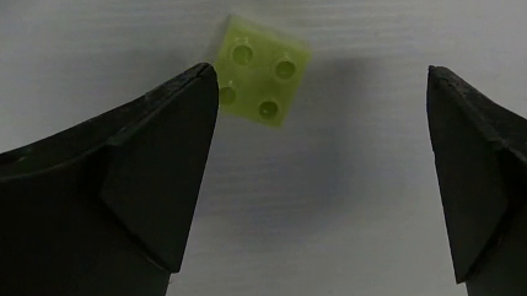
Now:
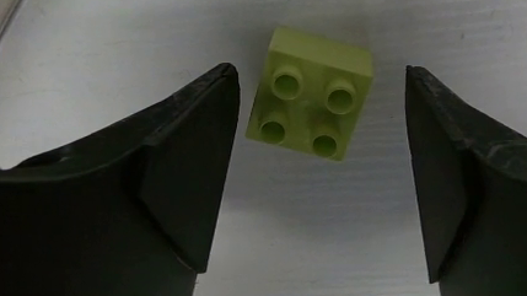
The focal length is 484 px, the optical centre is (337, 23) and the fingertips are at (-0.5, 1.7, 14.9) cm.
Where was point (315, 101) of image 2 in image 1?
[264, 70]
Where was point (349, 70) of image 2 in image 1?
[293, 47]
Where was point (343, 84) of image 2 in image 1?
[288, 57]
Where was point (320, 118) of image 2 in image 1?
[266, 85]
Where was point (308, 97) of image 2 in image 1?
[259, 66]
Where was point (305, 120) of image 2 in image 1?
[254, 87]
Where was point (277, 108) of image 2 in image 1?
[231, 75]
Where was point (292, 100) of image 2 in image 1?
[246, 68]
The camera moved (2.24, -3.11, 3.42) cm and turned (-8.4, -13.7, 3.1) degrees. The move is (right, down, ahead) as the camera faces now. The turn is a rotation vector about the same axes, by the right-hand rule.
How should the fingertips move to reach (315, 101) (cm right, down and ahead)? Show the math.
In image 1: (264, 70)
Lens distortion: small
Corrected for the turn = (264, 70) rotated by (8.4, 13.7, -3.1) degrees = (381, -1)
Shift in y = -1 - 101 = -102 px
Pixels from centre = -1 - 23 = -24 px
Depth = (focal length * move down - pixels from centre * move ahead) / shift = (484 * (-3.11) - (-24) * 3.42) / (-102) = (-1505.24 - (-82.08)) / (-102) = -1423.16 / (-102) = 14.0 cm
Right of the camera = (x - centre x) * depth / focal length = (315 - 337) * 14.0 / 484 = -0.6 cm
Down from the camera = (y - centre y) * depth / focal length = (101 - 23) * 14.0 / 484 = 2.3 cm
From the fingertips = (right, down, depth) - fingertips = (-0.6, 2.3, 14.0) - (-0.5, 1.7, 14.9) = (-0.1, 0.6, -0.9) cm
Is that point where the fingertips would close? yes
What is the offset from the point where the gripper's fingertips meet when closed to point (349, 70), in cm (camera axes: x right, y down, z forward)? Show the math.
In image 1: (293, 47)
Lens distortion: small
Corrected for the turn = (293, 47) rotated by (8.4, 13.7, -3.1) degrees = (409, -25)
Shift in y = -25 - 70 = -95 px
Pixels from centre = -25 - 23 = -48 px
Depth = (focal length * move down - pixels from centre * move ahead) / shift = (484 * (-3.11) - (-48) * 3.42) / (-95) = (-1505.24 - (-164.16)) / (-95) = -1341.08 / (-95) = 14.1 cm
Right of the camera = (x - centre x) * depth / focal length = (349 - 337) * 14.1 / 484 = 0.3 cm
Down from the camera = (y - centre y) * depth / focal length = (70 - 23) * 14.1 / 484 = 1.4 cm
From the fingertips = (right, down, depth) - fingertips = (0.3, 1.4, 14.1) - (-0.5, 1.7, 14.9) = (0.8, -0.3, -0.8) cm
Is that point where the fingertips would close? yes
